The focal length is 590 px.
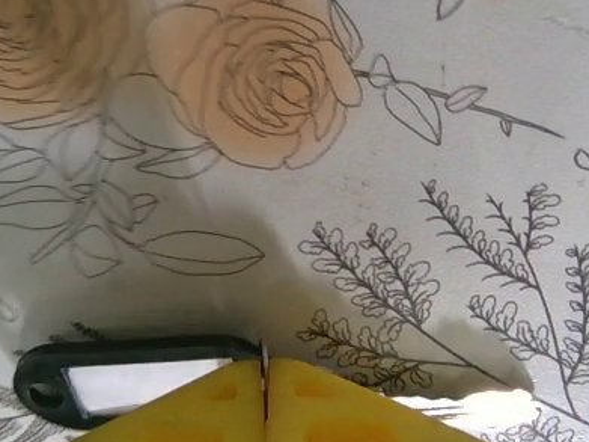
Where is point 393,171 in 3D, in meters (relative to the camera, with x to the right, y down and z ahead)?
(0.016, -0.008, 0.094)

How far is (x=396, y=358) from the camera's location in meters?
0.106

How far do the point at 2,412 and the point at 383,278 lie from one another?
0.078 meters

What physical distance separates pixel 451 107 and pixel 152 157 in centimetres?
4.8

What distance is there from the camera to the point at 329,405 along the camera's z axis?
78 mm

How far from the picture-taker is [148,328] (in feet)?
0.347

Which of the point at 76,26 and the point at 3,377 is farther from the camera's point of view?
the point at 3,377

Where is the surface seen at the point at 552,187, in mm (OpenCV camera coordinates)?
(40, -5, 95)

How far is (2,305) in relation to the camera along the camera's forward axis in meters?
0.105

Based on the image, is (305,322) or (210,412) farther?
(305,322)

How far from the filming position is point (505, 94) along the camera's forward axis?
9.0 centimetres

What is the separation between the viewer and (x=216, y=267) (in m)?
0.101

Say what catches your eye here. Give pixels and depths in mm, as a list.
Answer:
- white label [134,377]: 104 mm
- key [264,361]: 94 mm

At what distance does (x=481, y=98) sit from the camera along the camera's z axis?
0.090 m

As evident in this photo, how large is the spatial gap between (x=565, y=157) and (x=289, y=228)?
0.044 m

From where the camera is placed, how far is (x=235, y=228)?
0.099 m

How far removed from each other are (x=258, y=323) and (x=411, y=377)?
0.094ft
